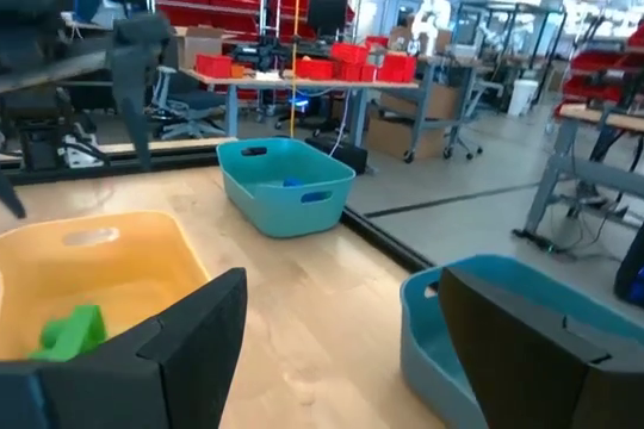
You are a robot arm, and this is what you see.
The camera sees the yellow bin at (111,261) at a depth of 13.8 inches.
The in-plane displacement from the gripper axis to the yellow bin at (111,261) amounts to 7.4 inches left and 4.2 inches down.
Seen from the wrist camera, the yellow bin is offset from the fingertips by 7.4 inches left.
